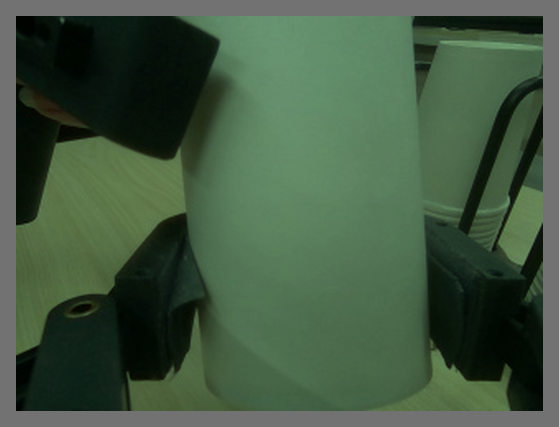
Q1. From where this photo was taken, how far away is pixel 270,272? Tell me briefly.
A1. Pixel 270,272 sits about 2.7 inches away.

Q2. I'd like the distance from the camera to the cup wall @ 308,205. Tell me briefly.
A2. It's roughly 2.6 inches from the lens.

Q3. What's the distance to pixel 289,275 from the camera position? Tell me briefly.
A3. I'd say 2.7 inches.

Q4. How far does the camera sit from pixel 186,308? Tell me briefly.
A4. Pixel 186,308 sits about 2.9 inches away.

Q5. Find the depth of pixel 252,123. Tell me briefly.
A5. Around 2.6 inches.

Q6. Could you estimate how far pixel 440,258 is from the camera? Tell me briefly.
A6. Looks like 3.2 inches.

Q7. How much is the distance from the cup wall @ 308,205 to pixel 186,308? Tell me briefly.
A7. Estimated: 1.3 inches.

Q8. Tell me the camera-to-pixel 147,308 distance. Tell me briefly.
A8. Roughly 2.6 inches from the viewpoint.

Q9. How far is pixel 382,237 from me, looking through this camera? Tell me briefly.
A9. Approximately 2.7 inches.

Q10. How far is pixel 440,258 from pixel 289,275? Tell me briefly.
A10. Straight line: 1.4 inches.

